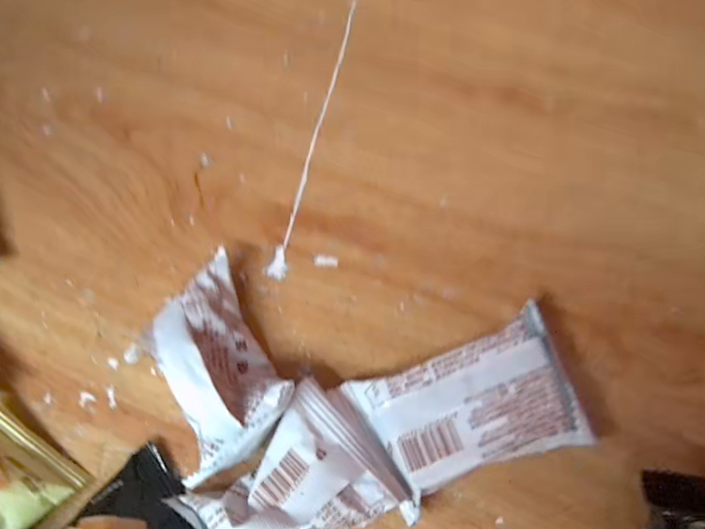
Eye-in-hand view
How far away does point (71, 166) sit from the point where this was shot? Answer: 30.5 centimetres.
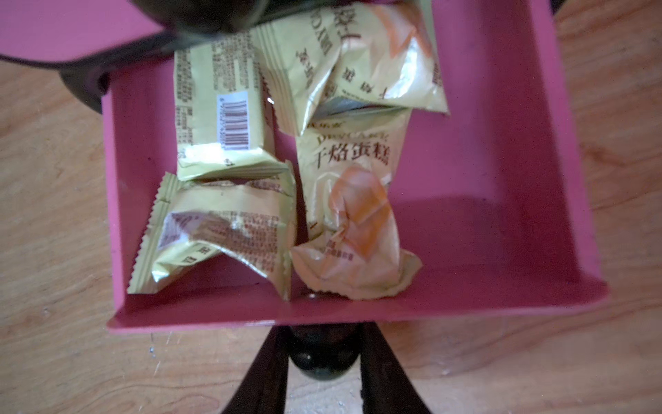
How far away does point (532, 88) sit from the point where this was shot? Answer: 7.6 centimetres.
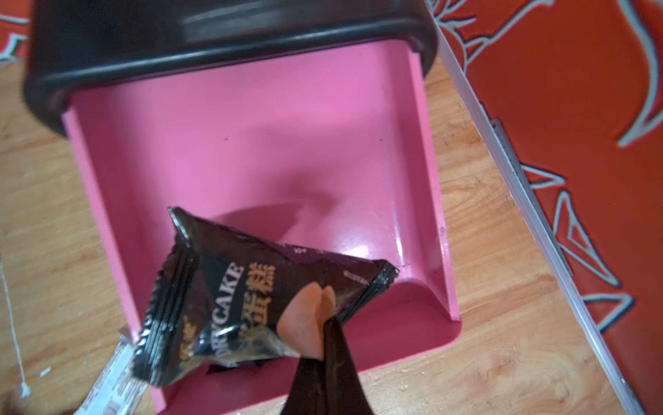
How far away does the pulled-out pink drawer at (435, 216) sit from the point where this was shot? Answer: 12.9 centimetres.
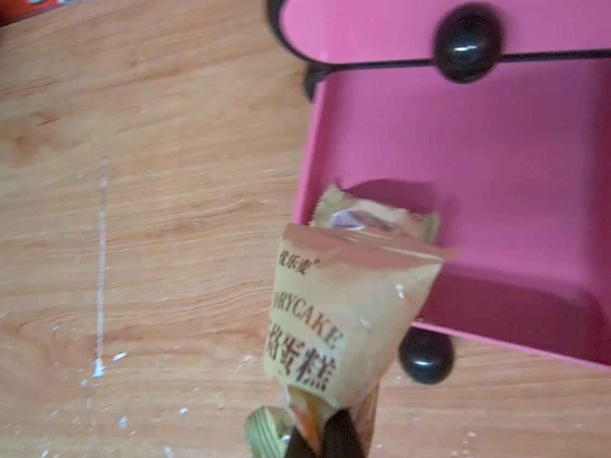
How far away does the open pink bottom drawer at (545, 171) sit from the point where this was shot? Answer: 20.9 centimetres.
